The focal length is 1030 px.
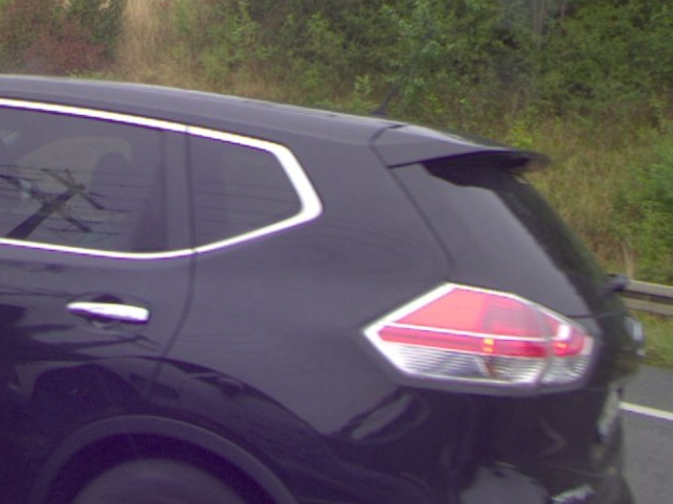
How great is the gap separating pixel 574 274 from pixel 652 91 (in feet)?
59.6

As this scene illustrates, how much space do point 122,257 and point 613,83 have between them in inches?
670

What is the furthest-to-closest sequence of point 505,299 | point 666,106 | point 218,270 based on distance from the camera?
point 666,106 → point 218,270 → point 505,299

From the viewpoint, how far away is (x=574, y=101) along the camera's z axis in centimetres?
1948

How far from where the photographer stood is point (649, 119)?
19229 mm

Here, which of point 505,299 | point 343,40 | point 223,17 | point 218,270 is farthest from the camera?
point 223,17

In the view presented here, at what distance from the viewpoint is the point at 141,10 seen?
25.2 metres

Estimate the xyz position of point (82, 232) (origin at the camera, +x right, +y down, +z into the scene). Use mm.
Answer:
(-866, -58, 3440)

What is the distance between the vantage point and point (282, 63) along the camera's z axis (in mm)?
21901

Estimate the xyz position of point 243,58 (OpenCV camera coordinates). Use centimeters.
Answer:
(-191, -380, 2091)

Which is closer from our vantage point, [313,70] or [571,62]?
[571,62]

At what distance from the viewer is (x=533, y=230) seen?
2.60 metres

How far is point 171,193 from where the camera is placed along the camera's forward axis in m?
3.96

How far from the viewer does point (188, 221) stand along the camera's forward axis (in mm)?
4076

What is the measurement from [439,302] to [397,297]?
10cm

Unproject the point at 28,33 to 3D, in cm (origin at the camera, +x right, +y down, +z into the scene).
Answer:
(-700, -478, 2260)

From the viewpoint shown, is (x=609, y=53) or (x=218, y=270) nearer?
(x=218, y=270)

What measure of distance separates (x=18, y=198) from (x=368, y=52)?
1887 cm

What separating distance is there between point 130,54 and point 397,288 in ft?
71.9

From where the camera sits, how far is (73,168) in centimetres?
331

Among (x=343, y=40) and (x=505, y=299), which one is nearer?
(x=505, y=299)

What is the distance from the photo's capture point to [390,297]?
2555 millimetres

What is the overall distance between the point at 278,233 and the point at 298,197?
0.12 metres
